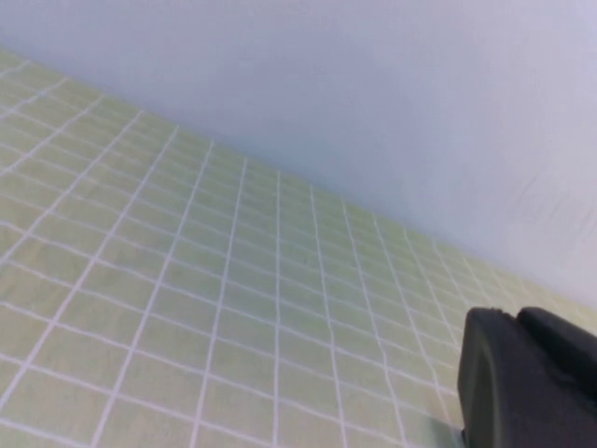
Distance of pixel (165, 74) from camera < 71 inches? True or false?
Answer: True.
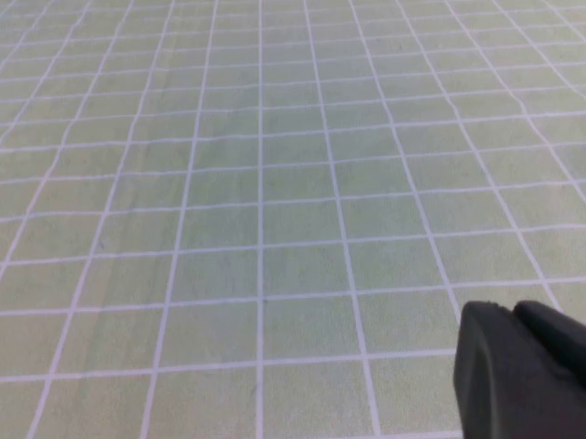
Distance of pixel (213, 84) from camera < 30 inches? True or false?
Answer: True.
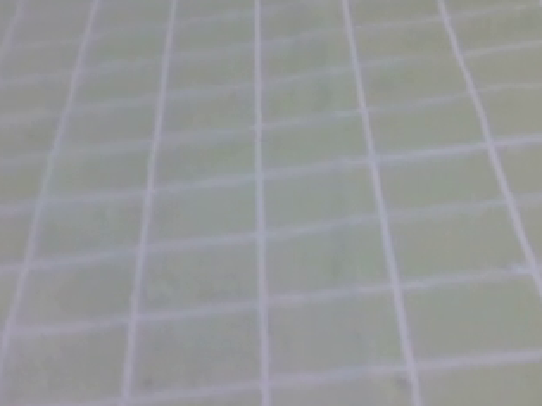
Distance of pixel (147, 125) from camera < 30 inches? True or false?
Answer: True.
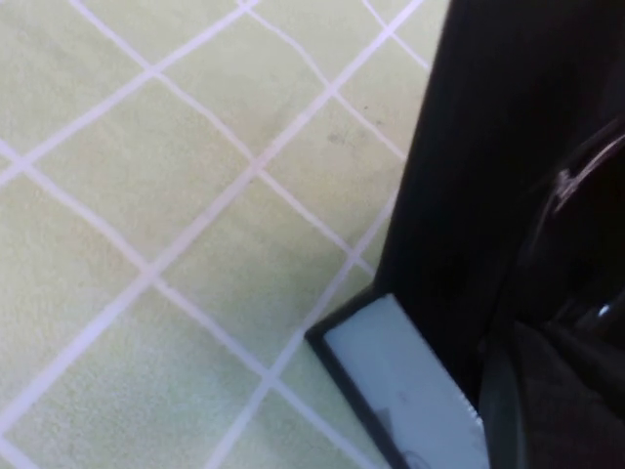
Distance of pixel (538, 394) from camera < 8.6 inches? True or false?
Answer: True.
